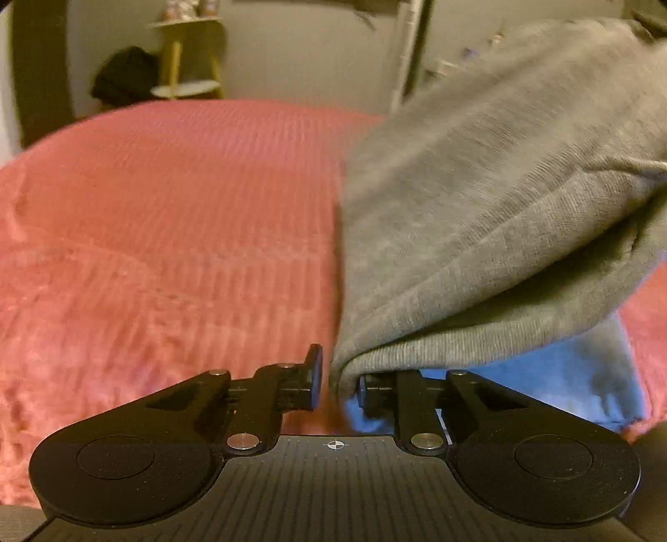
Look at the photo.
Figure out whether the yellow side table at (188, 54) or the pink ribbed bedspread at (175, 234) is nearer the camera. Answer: the pink ribbed bedspread
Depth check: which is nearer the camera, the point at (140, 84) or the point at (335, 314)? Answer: the point at (335, 314)
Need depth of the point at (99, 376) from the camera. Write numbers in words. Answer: one hundred forty-eight millimetres
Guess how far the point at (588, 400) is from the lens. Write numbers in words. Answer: one hundred ninety-seven millimetres
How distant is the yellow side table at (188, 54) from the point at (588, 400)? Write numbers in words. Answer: two thousand one hundred seven millimetres
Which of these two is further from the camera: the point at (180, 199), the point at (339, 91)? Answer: the point at (339, 91)
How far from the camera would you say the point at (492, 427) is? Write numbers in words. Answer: sixty-three millimetres
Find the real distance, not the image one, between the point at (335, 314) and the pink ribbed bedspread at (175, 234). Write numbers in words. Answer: one hundred fifty-seven millimetres
